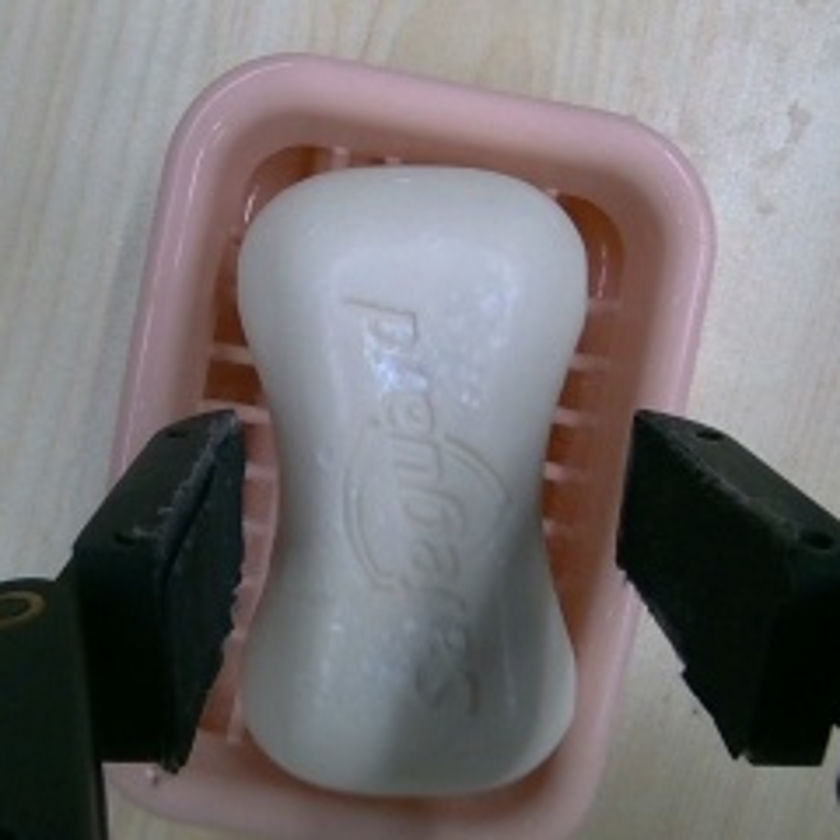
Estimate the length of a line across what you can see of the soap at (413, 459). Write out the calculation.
True size ≈ 9.0 cm
Edges: (413, 169), (413, 796)
Size in pixels = 796 - 169 = 627 px
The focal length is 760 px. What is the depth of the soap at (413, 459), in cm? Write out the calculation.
Distance = focal length × true size / size in pixels = 760 × 9.0 / 627 = 10.9 cm
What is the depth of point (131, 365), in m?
0.12
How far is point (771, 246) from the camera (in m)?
0.14
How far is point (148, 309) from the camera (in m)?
0.12
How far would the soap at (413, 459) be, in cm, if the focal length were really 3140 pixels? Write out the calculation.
Distance = focal length × true size / size in pixels = 3140 × 9.0 / 627 = 45.1 cm
